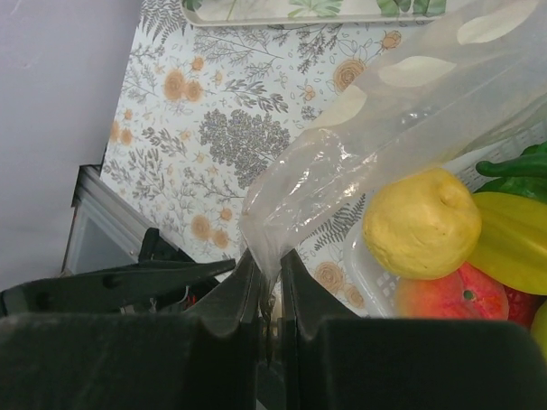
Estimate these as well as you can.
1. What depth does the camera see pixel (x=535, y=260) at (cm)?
21.7 centimeters.
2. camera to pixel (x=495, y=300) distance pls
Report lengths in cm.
Estimated at 25.5 centimeters.
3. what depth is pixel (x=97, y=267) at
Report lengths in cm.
Estimated at 71.1 centimeters.
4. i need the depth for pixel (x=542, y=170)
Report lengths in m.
I'd say 0.222 meters.
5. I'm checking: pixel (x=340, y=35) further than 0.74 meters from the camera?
nope
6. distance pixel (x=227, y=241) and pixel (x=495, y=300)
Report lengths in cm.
About 35.2 centimeters.
